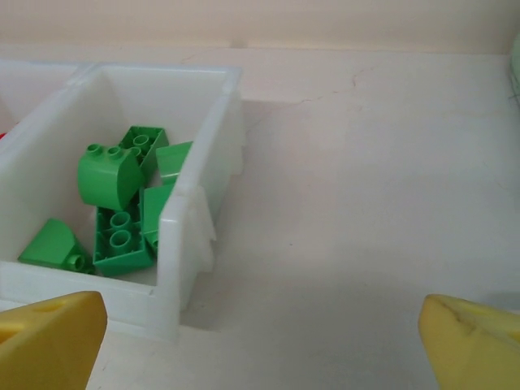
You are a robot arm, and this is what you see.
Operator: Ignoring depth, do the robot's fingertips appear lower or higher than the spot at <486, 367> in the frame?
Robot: higher
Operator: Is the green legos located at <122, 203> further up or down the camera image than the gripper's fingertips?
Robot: up
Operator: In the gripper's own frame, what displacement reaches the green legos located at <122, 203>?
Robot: left 9.5 centimetres, down 3.0 centimetres and forward 12.1 centimetres
